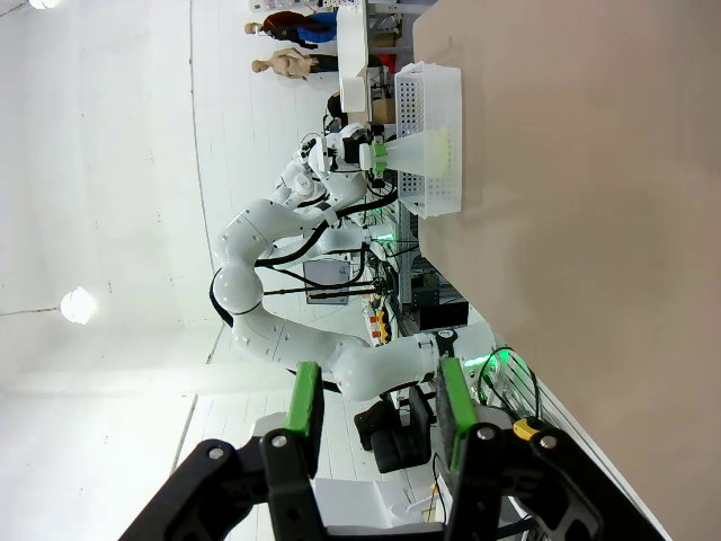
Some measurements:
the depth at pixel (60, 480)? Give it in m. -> 2.214 meters
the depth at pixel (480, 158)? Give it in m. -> 0.641 meters
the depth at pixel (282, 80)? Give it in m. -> 3.662 meters
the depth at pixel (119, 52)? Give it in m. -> 3.208 meters
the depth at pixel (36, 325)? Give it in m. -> 3.880 meters
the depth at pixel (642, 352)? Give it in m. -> 0.319 meters
